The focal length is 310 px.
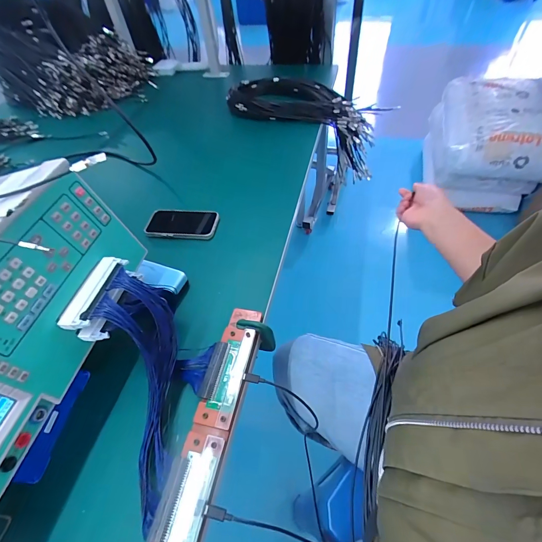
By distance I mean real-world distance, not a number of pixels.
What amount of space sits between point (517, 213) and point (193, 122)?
158.5 cm

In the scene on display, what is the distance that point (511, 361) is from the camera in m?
0.21

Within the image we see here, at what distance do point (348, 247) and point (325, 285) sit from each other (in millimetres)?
282

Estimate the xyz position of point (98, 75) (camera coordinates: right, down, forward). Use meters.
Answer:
(-0.559, -0.636, 0.993)

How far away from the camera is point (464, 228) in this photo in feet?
1.49

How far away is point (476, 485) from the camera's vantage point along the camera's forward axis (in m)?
0.19

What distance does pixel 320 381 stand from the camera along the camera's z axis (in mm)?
545

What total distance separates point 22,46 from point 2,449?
1.15 metres

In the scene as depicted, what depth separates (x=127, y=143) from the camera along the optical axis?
87.6cm

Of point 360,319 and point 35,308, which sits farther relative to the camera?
point 360,319

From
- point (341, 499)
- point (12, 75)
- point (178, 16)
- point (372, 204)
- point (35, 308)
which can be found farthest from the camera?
point (372, 204)

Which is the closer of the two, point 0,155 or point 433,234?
point 433,234

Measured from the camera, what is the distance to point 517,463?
0.18 metres

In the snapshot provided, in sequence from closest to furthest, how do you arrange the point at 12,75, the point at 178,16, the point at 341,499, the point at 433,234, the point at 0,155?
the point at 433,234
the point at 341,499
the point at 0,155
the point at 12,75
the point at 178,16

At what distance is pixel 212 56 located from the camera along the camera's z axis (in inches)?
42.52

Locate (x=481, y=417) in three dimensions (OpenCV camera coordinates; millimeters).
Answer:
(142, 99, 206)

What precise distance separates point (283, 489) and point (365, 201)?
5.132ft

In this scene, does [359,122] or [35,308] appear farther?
[359,122]

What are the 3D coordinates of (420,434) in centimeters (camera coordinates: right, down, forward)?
(11.5, 12.6, 23.6)

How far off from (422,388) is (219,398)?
0.26 metres

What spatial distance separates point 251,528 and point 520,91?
81.48 inches

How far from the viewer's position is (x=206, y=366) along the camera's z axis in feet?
1.44

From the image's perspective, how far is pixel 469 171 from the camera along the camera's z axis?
136.6 centimetres
